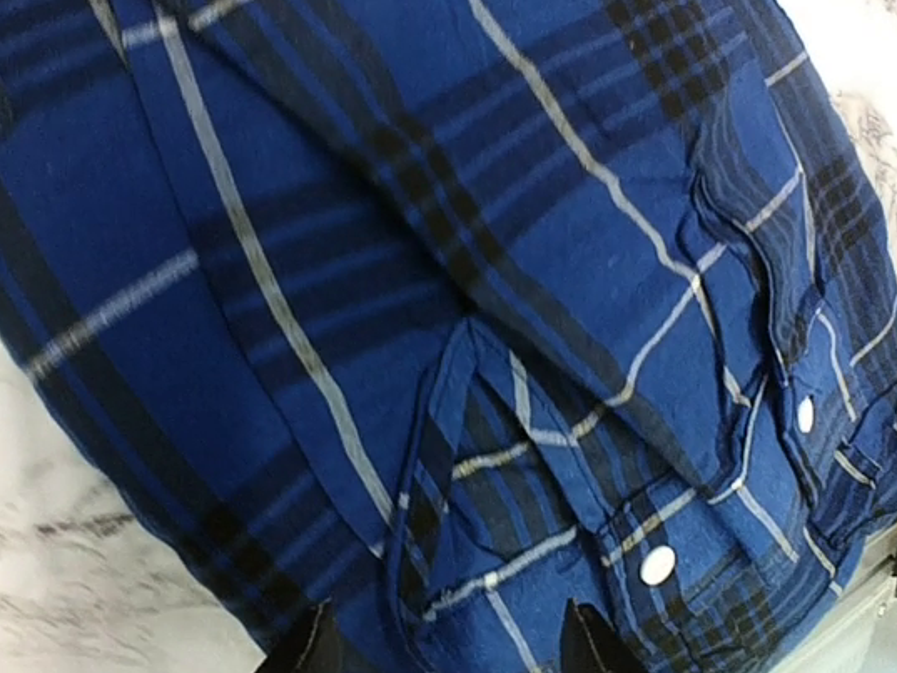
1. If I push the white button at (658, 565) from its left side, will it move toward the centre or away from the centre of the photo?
away from the centre
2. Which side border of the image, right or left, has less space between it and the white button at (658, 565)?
right
